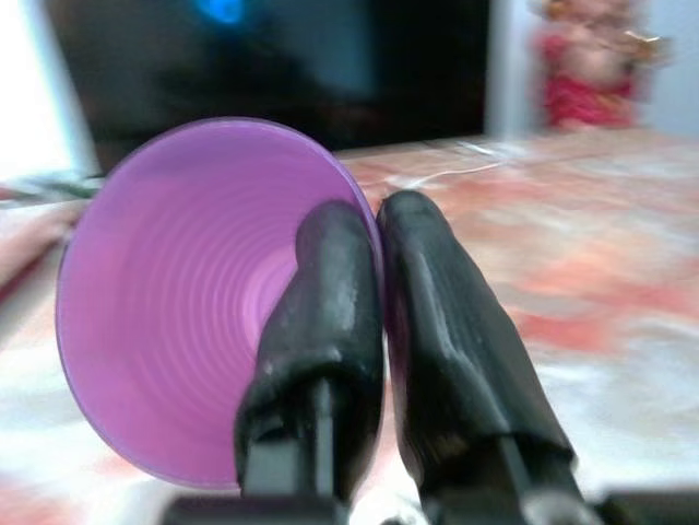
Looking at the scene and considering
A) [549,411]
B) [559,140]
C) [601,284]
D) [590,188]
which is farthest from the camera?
[559,140]

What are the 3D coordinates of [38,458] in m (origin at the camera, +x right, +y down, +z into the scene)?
(-0.180, 0.117, 0.256)

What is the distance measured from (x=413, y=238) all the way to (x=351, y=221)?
0.012m

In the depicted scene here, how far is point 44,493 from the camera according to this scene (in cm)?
23.3

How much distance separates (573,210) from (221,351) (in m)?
0.504

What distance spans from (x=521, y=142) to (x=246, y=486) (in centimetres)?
93.2

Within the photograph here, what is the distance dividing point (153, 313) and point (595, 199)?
1.891ft

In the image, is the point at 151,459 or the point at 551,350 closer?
the point at 151,459

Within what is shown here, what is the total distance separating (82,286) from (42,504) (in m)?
0.196

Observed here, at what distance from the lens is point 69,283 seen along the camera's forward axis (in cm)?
10.1

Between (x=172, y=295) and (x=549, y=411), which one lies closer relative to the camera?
(x=549, y=411)

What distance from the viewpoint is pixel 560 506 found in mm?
55

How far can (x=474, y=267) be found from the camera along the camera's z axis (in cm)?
7.2

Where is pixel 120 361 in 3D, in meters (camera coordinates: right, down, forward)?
(-0.056, 0.026, 0.108)

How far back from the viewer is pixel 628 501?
5.5cm

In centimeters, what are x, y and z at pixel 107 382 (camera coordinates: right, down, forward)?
(-5.6, 2.9, 10.2)

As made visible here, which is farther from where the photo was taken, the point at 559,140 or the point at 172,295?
the point at 559,140

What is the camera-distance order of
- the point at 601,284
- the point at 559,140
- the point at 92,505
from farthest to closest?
the point at 559,140, the point at 601,284, the point at 92,505

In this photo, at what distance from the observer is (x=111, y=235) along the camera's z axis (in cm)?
10.8

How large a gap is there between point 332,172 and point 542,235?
41.8 cm

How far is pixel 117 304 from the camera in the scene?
0.112 meters

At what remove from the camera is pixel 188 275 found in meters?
0.128

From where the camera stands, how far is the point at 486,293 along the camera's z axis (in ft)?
0.223
